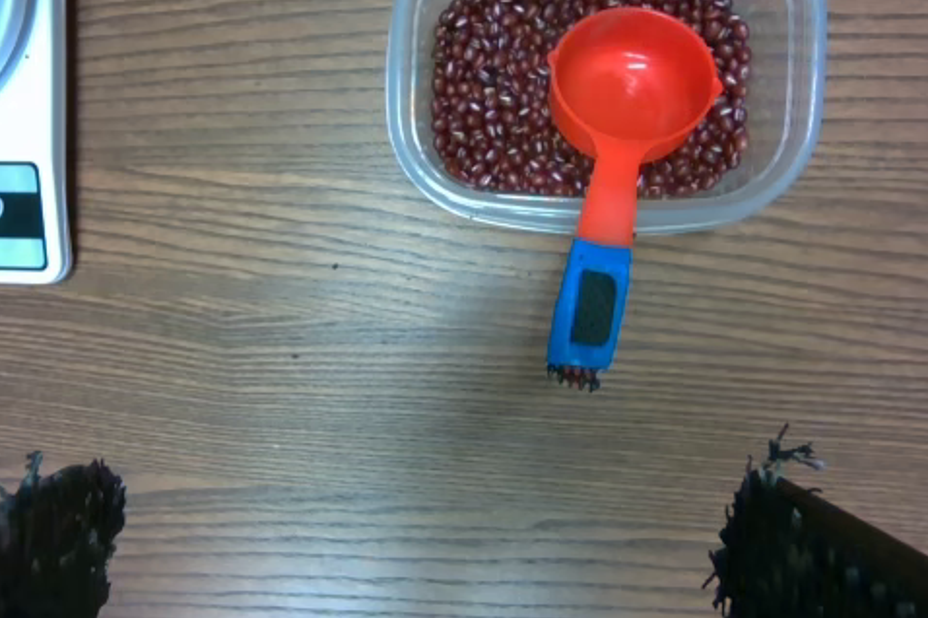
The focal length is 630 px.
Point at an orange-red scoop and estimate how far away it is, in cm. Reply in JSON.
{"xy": [635, 84], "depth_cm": 27.0}
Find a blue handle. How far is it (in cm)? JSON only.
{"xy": [579, 346], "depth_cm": 21.8}
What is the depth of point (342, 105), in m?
0.32
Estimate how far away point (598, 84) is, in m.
0.27
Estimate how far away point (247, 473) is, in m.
0.33
